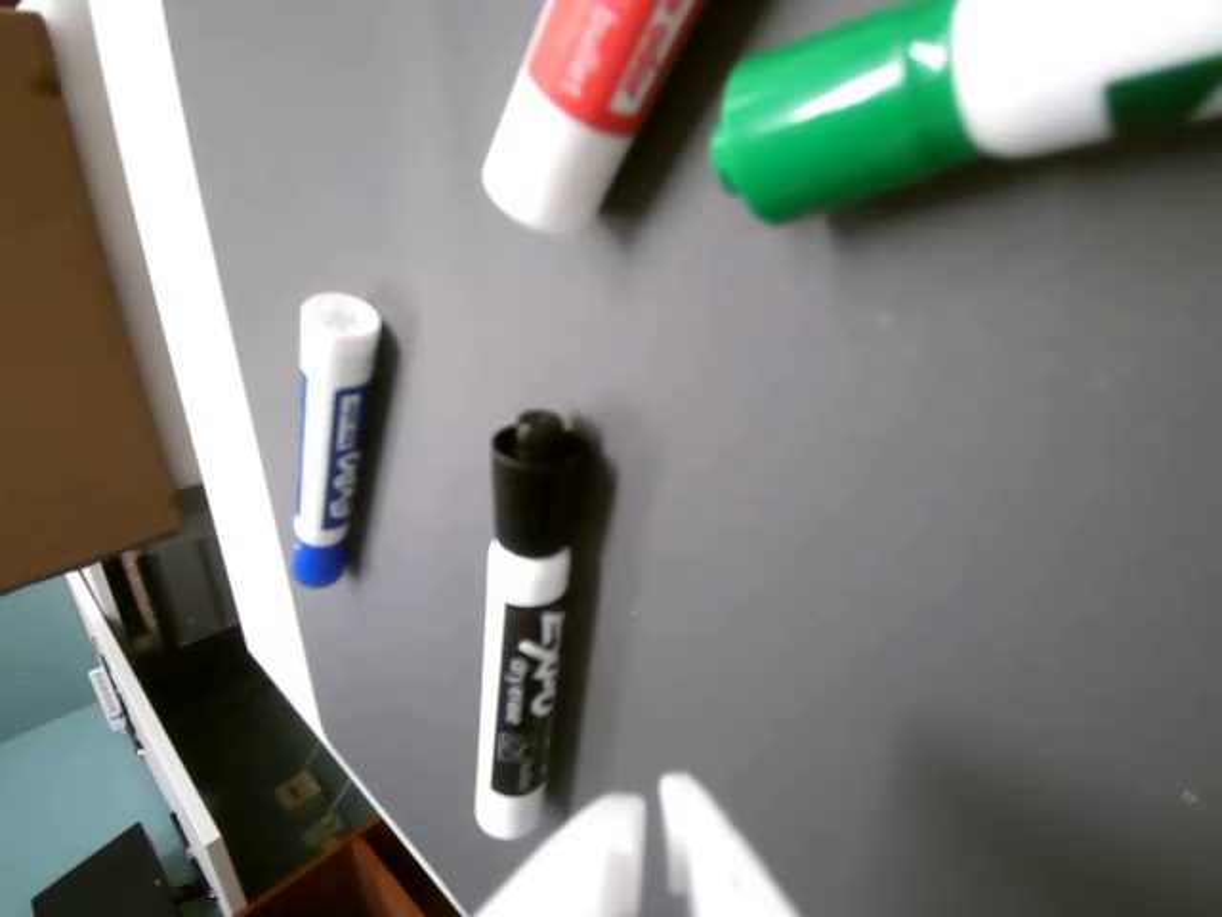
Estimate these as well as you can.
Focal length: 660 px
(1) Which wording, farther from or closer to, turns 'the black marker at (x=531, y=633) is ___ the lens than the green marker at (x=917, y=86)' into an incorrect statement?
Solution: Closer to.
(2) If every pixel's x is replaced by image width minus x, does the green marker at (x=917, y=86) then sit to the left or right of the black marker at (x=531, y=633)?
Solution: Left.
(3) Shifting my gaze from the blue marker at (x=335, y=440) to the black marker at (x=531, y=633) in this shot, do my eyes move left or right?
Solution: Right.
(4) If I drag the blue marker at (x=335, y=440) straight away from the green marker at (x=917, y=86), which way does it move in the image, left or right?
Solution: Left.
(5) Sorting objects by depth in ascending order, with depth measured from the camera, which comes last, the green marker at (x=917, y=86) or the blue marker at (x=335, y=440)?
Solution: The blue marker.
